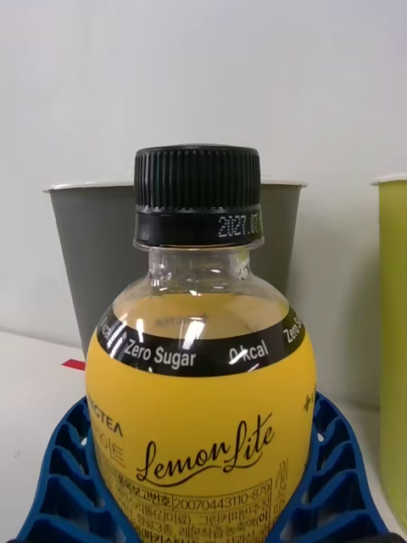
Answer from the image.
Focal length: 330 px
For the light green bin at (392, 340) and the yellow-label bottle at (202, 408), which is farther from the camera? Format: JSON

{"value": "light green bin"}

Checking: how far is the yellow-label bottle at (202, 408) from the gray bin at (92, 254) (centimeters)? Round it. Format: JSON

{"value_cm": 16}

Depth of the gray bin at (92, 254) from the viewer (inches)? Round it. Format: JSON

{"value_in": 8}

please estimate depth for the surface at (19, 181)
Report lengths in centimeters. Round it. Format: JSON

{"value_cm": 47}

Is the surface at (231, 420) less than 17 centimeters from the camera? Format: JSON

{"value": true}

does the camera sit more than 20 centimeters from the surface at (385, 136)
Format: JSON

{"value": true}

